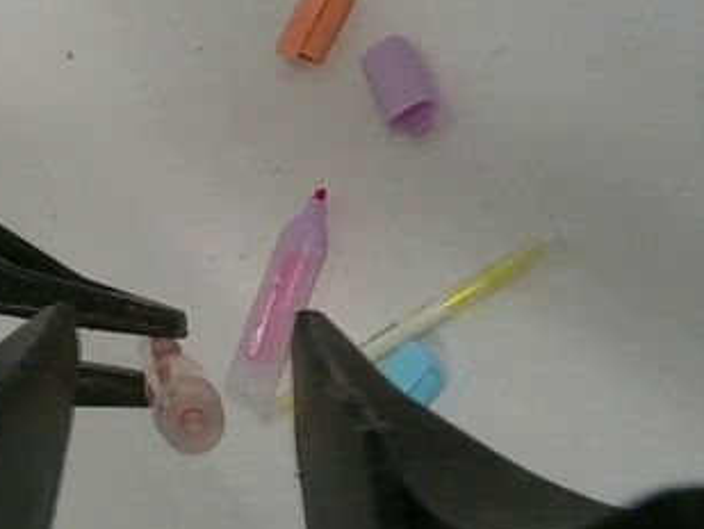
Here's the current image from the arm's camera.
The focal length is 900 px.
1. Find the real distance, not the image one, between the surface at x=586, y=249 and the surface at x=552, y=336. Measure in inches.
My estimate is 1.4 inches.
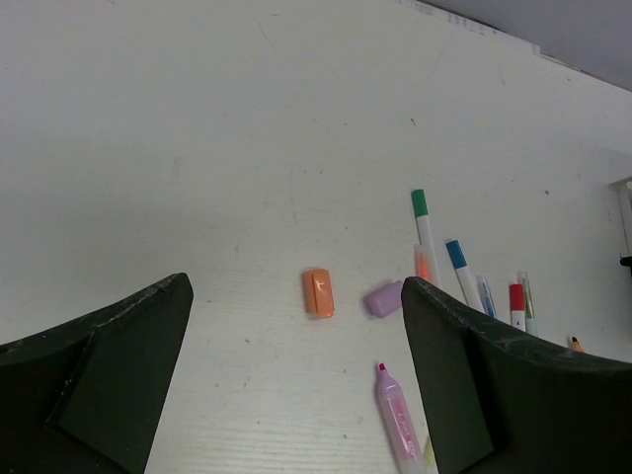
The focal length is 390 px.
2. Find the real distance, not the image one, between the surface at x=241, y=433 and the surface at x=273, y=453. Measure in inches.
My estimate is 1.3 inches.
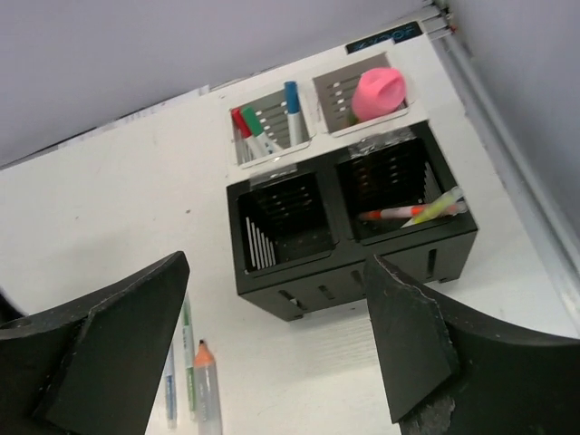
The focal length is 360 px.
3. Find the real distance, not the image one, between the surface at x=102, y=331 and the surface at x=406, y=321. Measure in inches.
My estimate is 3.1 inches.
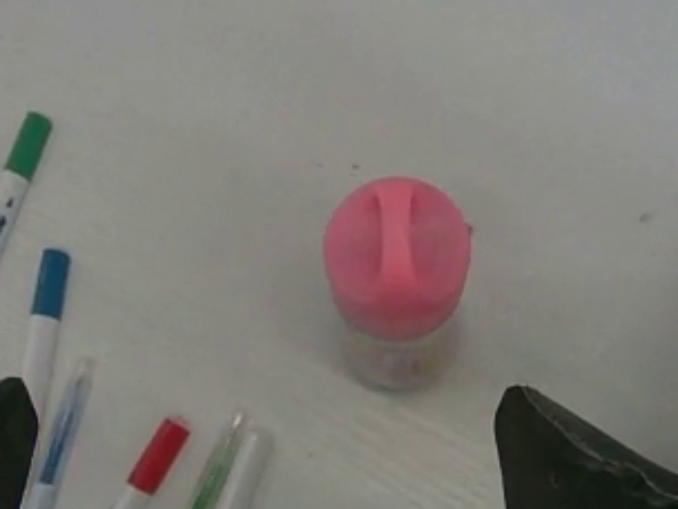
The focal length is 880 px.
4. Find the real distance, not the image one, between the surface at x=398, y=161 and the surface at x=663, y=490. Measure in inches.
My estimate is 11.6 inches.
